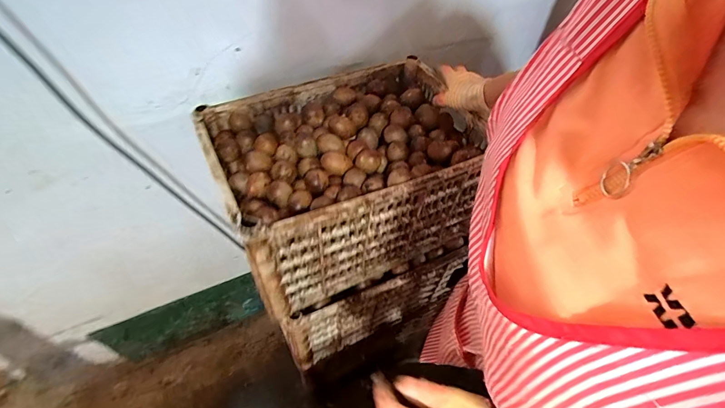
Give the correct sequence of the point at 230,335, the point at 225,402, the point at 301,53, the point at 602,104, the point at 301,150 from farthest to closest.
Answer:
1. the point at 230,335
2. the point at 225,402
3. the point at 301,53
4. the point at 301,150
5. the point at 602,104

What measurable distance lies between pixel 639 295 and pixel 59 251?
991 millimetres

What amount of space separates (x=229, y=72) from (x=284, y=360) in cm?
98.3

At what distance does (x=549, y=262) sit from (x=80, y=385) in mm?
1502

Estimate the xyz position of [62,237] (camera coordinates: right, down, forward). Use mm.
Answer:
(-641, 71, 737)

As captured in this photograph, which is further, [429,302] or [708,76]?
[429,302]

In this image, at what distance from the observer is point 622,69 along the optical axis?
0.20 metres

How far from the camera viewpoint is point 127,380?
1.18 m

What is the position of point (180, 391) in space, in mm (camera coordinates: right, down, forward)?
(-604, 622, 1148)

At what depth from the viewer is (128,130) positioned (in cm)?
62.1

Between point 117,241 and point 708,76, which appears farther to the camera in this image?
point 117,241

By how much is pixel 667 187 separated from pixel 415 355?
1.13 metres

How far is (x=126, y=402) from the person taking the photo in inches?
45.15

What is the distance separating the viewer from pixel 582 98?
21.2 cm

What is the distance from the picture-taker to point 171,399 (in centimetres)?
112.9

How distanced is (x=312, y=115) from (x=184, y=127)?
10.49 inches

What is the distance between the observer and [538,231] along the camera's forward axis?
0.21 m

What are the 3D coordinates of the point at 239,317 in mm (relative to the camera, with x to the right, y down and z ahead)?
(-447, 414, 1257)

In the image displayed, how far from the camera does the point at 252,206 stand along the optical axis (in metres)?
0.48

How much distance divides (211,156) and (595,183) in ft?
1.53

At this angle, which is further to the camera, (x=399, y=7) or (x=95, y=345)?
(x=95, y=345)

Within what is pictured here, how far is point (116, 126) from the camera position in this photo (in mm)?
605

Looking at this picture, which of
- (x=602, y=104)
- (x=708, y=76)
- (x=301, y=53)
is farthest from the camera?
(x=301, y=53)
